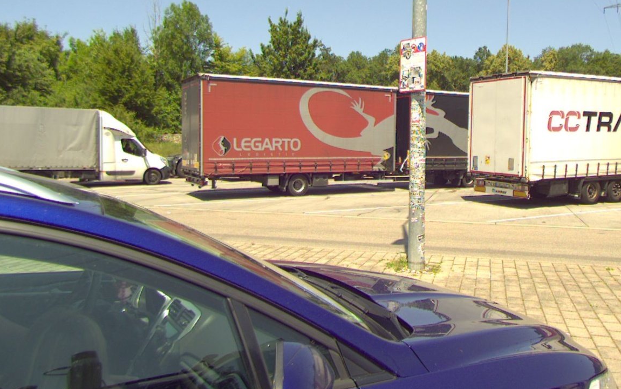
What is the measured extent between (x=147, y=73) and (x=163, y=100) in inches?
153

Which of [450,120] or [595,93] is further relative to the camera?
[450,120]

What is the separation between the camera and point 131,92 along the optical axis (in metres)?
37.4

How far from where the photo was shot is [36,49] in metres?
44.5

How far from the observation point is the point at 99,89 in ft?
130

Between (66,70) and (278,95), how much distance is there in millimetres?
32540

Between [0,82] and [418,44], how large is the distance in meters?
39.0

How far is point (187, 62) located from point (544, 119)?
31.7m

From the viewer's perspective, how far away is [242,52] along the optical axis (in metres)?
45.2

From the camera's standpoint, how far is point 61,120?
22.2m

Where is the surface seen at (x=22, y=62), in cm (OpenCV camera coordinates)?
(-2012, -891, 3849)

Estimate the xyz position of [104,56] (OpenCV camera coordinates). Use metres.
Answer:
(-14.26, -9.25, 37.63)

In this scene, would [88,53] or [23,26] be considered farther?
[23,26]

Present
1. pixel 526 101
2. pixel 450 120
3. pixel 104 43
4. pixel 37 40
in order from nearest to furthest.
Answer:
pixel 526 101, pixel 450 120, pixel 104 43, pixel 37 40

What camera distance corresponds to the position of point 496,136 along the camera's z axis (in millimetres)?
16305

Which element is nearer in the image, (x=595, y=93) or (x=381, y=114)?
(x=595, y=93)

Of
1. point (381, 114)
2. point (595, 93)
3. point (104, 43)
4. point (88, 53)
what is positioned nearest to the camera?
point (595, 93)

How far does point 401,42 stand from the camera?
6.46m

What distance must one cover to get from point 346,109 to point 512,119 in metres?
6.39

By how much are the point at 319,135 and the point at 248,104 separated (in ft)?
9.61

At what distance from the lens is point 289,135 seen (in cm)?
1899

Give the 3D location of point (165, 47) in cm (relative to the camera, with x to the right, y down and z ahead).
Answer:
(-1255, -1231, 4662)

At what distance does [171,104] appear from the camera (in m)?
41.1
